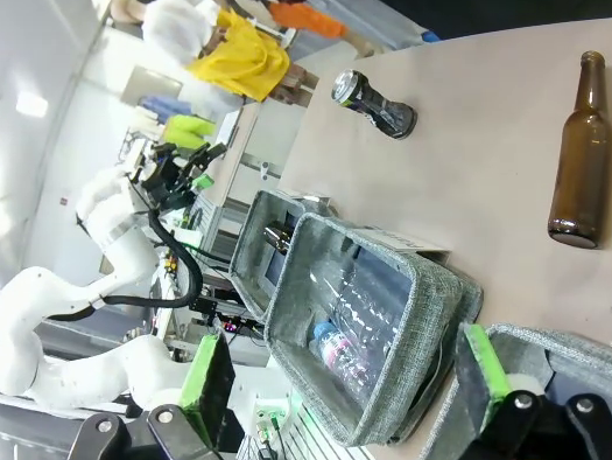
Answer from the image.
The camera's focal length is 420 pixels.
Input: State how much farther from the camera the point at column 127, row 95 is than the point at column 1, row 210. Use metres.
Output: Roughly 1.65 metres
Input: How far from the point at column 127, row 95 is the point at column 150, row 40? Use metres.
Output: Roughly 3.22 metres
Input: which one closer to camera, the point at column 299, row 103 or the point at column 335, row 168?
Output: The point at column 335, row 168
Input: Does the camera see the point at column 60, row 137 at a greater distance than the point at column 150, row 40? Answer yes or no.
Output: Yes
